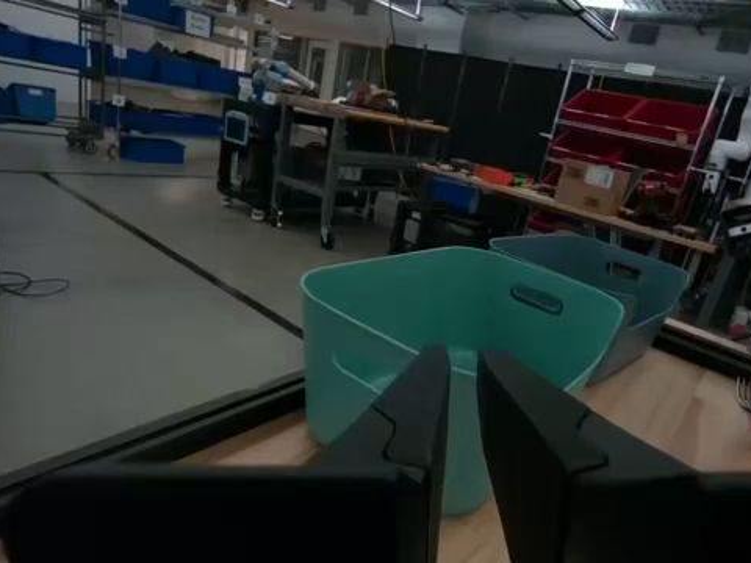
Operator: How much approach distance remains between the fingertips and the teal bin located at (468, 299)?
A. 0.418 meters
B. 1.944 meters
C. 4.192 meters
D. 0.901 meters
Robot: A
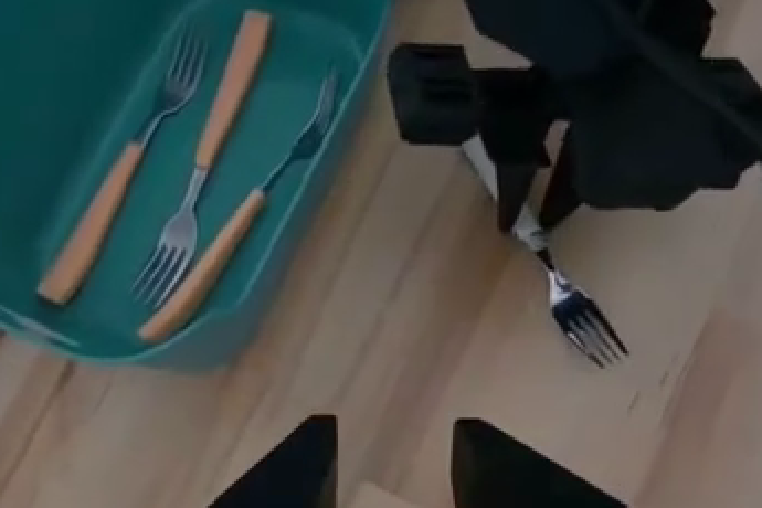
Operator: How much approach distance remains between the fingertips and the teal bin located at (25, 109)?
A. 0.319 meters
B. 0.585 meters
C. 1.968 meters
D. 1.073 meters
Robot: A
